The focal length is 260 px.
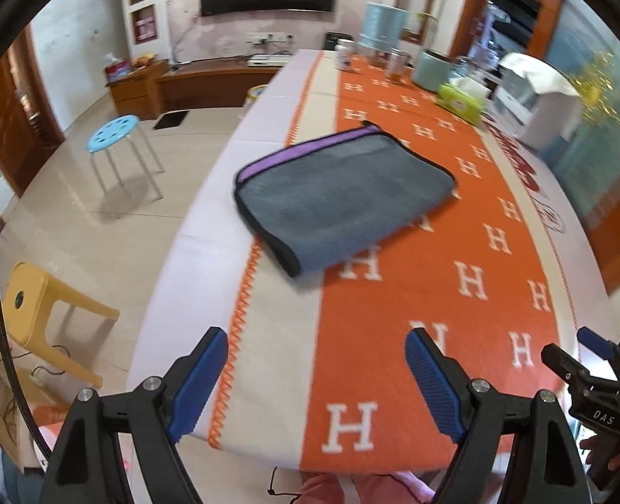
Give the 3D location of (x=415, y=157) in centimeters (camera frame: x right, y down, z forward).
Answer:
(17.3, -15.6, 38.5)

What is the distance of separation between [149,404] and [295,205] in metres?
0.273

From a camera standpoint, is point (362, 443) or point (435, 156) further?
point (435, 156)

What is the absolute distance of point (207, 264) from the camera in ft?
0.884

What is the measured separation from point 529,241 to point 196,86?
235.7cm

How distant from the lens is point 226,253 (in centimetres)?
27.9

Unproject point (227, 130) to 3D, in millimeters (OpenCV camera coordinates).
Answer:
(-606, -894, 1702)

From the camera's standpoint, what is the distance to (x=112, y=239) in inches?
45.22

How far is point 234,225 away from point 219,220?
0.068ft

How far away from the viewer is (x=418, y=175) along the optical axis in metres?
0.358

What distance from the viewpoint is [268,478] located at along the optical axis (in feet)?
2.116

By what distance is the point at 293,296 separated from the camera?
0.847 ft

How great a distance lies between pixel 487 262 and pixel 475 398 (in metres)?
0.315

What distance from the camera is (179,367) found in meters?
0.076

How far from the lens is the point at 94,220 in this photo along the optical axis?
3.958 ft

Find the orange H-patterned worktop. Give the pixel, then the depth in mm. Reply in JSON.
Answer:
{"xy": [476, 246], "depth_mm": 316}

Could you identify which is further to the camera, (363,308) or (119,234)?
(119,234)

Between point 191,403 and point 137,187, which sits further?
point 137,187
